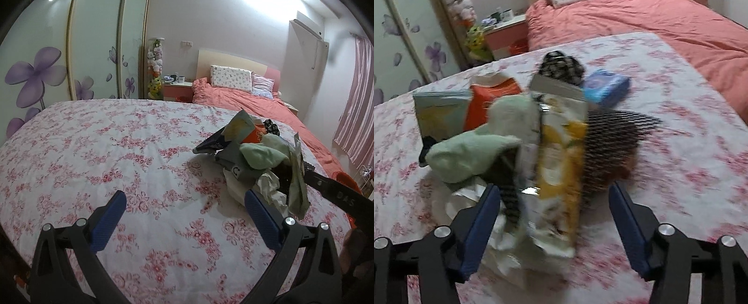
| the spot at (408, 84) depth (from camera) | 127.0 centimetres |
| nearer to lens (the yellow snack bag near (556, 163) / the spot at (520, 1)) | The yellow snack bag near (556, 163) |
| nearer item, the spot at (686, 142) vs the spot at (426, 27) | The spot at (686, 142) |
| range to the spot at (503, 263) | 15.0 centimetres |
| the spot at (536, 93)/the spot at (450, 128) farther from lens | The spot at (450, 128) |
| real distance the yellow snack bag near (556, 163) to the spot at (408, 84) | 161.1 centimetres |
